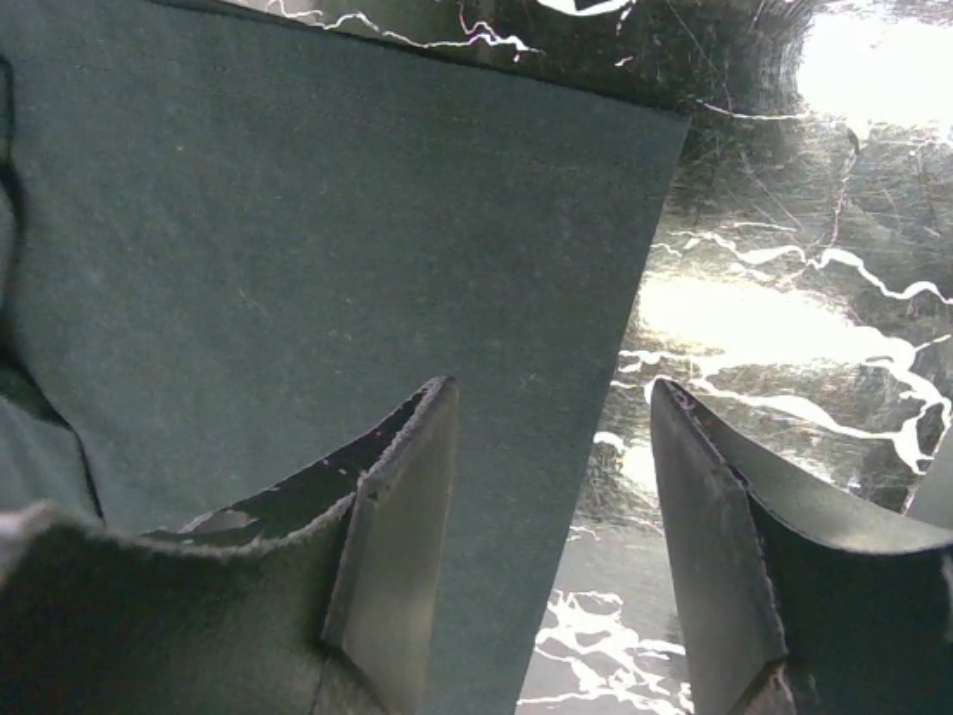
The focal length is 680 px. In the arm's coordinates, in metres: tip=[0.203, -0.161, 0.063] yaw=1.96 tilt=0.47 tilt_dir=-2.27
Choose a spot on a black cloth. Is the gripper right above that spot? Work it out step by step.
Black cloth: pixel (285, 223)
Going straight down, the gripper lands at: (594, 297)
Error right in the picture ≈ -0.094 m
Error up in the picture ≈ 0.017 m
Picture right, in the arm's axes = (cos(yaw), sin(yaw)) = (cos(1.96), sin(1.96)) = (-0.379, 0.925)
Picture up, in the arm's axes = (-sin(yaw), cos(yaw)) = (-0.925, -0.379)
Move = error right · picture right + error up · picture up = -0.094 · (-0.379, 0.925) + 0.017 · (-0.925, -0.379) = (0.020, -0.093) m
Target = tip + move = (0.203, -0.161) + (0.020, -0.093) = (0.223, -0.254) m
Length of the move = √(0.020² + (-0.093)²) = 0.095 m
Lined up (within 0.02 m)? 0.095 ≥ 0.02, so no
